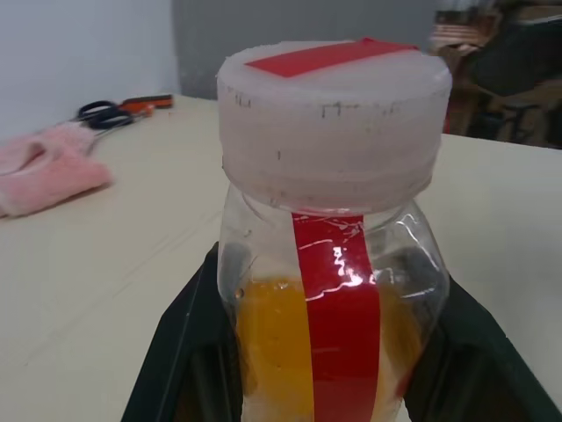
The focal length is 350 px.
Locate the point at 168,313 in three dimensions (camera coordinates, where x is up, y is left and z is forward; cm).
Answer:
(-1.9, 2.1, 6.5)

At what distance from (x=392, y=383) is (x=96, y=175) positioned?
0.37 m

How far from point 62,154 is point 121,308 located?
217mm

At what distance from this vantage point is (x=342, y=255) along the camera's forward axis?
0.06 meters

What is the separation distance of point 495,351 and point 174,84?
0.83 m

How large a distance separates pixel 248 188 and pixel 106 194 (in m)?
0.36

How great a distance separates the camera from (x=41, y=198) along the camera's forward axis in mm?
326

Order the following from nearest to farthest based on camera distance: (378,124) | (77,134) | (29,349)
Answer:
(378,124) → (29,349) → (77,134)

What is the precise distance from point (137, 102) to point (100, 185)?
0.30m

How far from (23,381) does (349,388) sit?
0.22m

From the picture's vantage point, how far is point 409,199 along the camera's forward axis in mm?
61

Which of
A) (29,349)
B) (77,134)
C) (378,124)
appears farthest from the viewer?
(77,134)

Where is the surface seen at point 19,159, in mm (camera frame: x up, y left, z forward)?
(57, 271, 357)

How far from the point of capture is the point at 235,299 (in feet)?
0.21

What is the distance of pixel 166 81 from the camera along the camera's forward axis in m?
0.76

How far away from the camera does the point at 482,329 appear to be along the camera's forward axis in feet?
0.21

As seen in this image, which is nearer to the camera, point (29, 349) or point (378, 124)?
point (378, 124)

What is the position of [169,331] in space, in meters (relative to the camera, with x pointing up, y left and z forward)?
(-0.021, 0.020, 0.062)

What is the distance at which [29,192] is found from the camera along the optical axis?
322 millimetres

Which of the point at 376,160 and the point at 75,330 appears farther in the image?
the point at 75,330

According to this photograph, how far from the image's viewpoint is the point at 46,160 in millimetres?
357

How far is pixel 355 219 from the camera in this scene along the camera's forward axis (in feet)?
0.20

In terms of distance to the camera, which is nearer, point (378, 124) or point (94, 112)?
point (378, 124)
